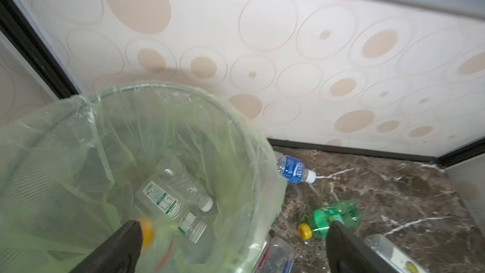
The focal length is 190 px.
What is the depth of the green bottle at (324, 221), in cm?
47.1
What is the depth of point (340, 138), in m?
0.622
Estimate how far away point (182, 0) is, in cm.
31.3
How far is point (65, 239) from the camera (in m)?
0.222
